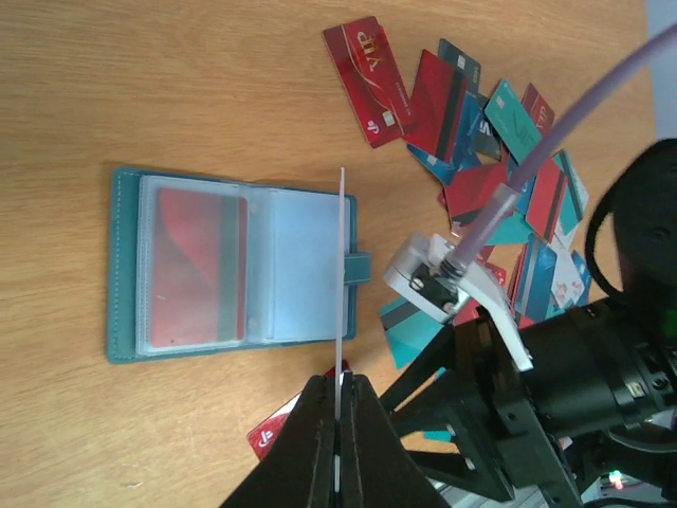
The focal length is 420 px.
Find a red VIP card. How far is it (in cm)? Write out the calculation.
Location: (358, 47)
Endpoints: (349, 23), (397, 137)
Apparent span = sqrt((397 - 349)^2 + (137 - 23)^2) = 124 px
Real span ≈ 9.1 cm
Depth = focal length * real span / apparent span = 420 * 9.1 / 124 = 30.8 cm
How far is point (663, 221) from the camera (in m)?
0.133
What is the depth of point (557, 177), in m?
0.448
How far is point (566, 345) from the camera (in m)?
0.193
